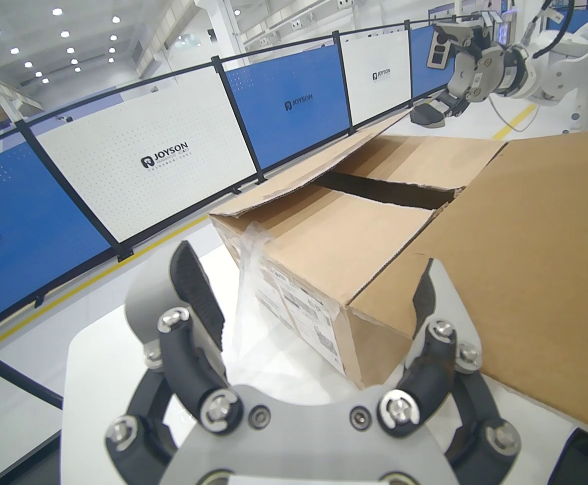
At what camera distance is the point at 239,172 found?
100.09 inches

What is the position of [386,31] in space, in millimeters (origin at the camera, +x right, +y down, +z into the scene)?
(1198, -2786, 2992)

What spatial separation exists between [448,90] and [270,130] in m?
2.48

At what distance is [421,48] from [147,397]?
487.5 centimetres

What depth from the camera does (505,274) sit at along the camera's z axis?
113 millimetres

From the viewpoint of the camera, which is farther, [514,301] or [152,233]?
[152,233]

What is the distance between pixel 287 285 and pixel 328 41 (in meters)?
3.42

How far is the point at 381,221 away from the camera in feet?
0.58

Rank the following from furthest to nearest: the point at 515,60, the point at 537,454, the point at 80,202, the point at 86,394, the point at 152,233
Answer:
1. the point at 152,233
2. the point at 80,202
3. the point at 86,394
4. the point at 515,60
5. the point at 537,454

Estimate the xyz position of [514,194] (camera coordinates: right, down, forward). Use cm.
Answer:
(15.6, -3.4, 15.5)

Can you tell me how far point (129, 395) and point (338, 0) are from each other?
7.68m

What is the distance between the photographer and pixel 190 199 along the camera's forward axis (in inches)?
92.80

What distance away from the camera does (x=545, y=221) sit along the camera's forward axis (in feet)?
0.42

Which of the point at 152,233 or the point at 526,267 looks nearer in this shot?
the point at 526,267

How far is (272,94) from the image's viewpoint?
2.46m

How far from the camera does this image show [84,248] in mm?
2016

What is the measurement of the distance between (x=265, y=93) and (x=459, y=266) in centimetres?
277.2

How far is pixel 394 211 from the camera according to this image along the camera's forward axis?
0.18 meters

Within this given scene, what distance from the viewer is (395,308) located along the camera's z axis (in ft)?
0.40

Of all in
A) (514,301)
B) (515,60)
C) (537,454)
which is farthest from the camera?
(515,60)

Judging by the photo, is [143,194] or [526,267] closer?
[526,267]

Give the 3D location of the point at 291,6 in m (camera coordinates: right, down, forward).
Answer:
(-0.074, -5.188, 5.117)

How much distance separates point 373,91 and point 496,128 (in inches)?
63.57
